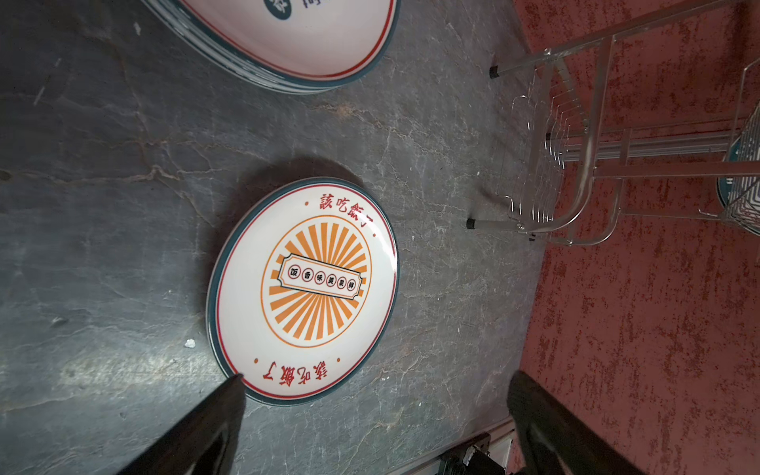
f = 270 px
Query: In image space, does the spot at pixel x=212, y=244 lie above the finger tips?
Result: Yes.
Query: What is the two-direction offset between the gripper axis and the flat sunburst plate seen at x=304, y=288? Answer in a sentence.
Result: It's 0.06 metres left and 0.05 metres down.
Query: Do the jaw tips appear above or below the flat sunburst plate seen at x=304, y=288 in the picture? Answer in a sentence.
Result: The jaw tips appear below the flat sunburst plate seen at x=304, y=288 in the picture.
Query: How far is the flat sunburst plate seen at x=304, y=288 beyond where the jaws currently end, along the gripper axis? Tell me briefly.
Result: Approx. 0.12 metres.
